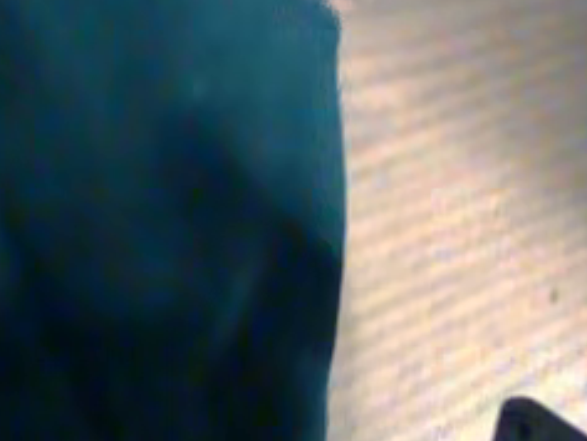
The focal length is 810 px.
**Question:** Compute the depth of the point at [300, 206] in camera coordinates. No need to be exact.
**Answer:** approximately 14 cm

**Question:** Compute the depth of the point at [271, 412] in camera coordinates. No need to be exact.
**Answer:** approximately 13 cm

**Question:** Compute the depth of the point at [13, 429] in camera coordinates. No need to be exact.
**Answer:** approximately 11 cm

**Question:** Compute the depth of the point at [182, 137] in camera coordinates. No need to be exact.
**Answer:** approximately 13 cm

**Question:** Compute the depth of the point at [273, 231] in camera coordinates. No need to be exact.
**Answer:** approximately 13 cm

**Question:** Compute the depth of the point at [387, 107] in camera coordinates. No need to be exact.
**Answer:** approximately 16 cm

